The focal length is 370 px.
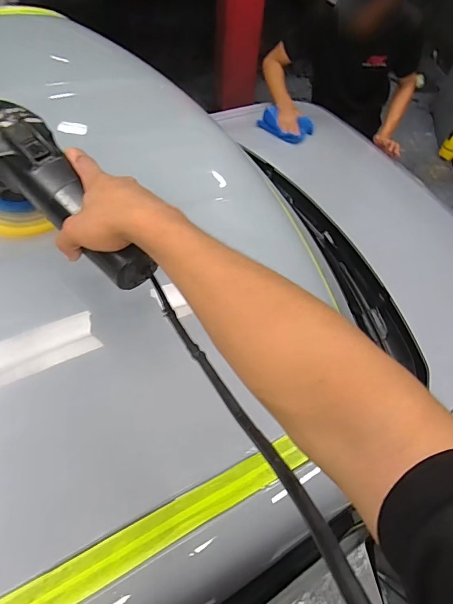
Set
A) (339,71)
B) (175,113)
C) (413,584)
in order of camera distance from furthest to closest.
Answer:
1. (339,71)
2. (175,113)
3. (413,584)

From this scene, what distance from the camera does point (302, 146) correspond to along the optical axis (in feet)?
4.593

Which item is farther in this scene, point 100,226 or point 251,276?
point 100,226

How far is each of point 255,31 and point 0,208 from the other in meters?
2.488

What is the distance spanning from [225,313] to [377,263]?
1278 mm

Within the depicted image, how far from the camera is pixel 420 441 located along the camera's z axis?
18.4cm

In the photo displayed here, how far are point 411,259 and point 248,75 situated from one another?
1934mm

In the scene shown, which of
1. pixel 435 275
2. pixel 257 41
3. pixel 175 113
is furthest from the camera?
pixel 257 41

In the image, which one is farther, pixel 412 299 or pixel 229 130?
pixel 229 130

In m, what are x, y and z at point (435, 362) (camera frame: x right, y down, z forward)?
(0.733, 0.212, 1.292)

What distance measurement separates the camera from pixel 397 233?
1.321 metres

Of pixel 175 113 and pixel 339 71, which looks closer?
pixel 175 113

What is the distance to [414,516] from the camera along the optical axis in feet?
0.543

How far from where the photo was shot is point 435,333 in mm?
1286

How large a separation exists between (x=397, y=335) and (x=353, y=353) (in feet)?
3.099

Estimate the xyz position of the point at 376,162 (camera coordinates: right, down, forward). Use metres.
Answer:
(0.545, -0.509, 1.344)

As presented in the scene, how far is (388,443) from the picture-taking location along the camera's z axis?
192 millimetres

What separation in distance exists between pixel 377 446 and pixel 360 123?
1.860 metres

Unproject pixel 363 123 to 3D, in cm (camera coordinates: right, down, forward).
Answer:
(64.1, -83.7, 173.2)

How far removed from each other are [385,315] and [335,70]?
102.5cm

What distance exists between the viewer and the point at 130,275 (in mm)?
374

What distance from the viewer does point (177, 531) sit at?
346mm

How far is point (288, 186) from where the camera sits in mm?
1288
